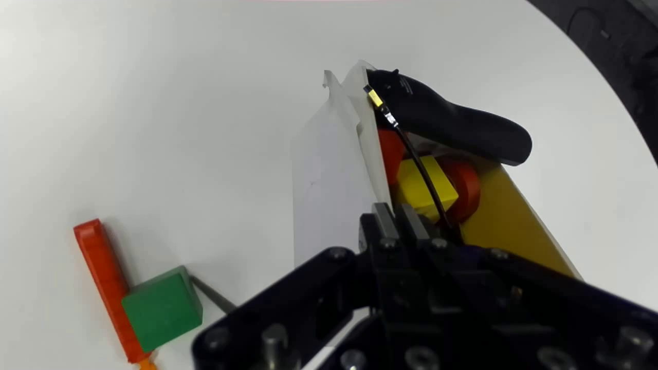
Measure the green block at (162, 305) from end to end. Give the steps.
Physical size ~ 5.4 cm
Edge pixels: (150, 280), (177, 336)
Size in pixels = sqrt((177 - 150)**2 + (336 - 280)**2) = 62 px
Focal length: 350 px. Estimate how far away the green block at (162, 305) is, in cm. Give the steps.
Distance from the camera = focal length * physical size / size in pixels = 350 * 5.4 / 62 = 30.5 cm
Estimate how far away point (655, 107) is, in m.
1.596
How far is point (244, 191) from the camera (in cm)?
37.3
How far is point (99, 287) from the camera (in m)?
0.316
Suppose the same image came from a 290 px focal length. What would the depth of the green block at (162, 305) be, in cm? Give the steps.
Distance from the camera = focal length * physical size / size in pixels = 290 * 5.4 / 62 = 25.3 cm
